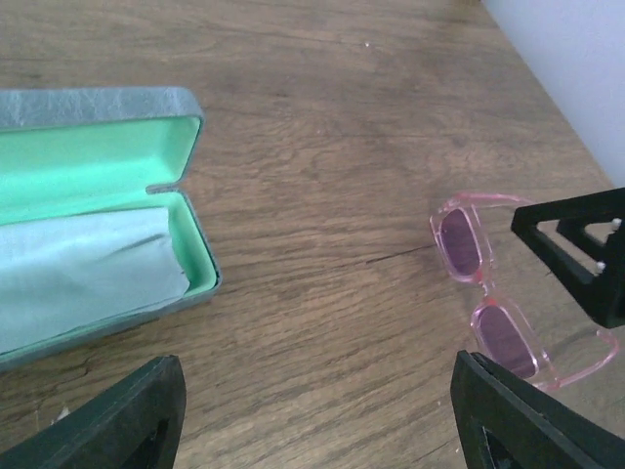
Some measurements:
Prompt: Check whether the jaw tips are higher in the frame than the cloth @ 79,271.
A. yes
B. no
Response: B

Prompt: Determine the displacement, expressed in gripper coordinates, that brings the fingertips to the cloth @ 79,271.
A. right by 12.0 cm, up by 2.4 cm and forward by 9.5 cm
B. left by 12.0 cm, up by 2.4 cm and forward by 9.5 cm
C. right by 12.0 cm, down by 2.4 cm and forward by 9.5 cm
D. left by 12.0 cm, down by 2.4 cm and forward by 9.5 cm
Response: D

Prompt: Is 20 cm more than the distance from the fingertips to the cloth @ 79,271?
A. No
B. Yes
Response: B

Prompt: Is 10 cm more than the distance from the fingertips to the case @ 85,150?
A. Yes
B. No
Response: B

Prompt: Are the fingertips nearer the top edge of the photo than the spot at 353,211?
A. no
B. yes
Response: A

